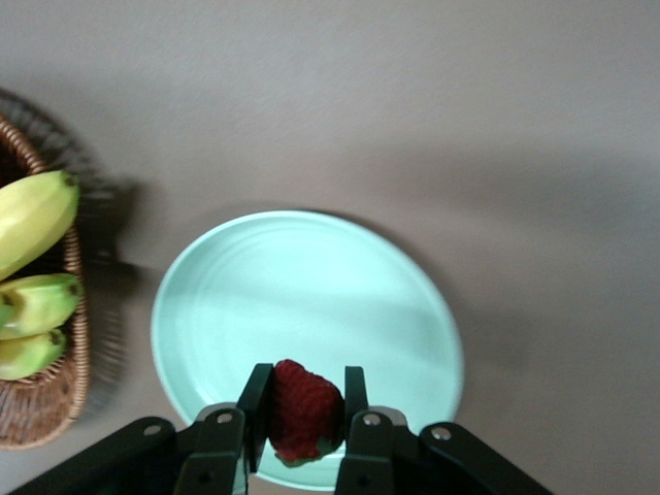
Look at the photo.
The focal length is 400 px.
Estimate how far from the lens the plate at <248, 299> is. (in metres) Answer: About 0.269 meters.
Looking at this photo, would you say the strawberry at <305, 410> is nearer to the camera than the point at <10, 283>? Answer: Yes.
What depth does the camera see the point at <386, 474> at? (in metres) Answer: About 0.087 meters.
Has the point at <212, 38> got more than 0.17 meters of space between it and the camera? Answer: Yes.
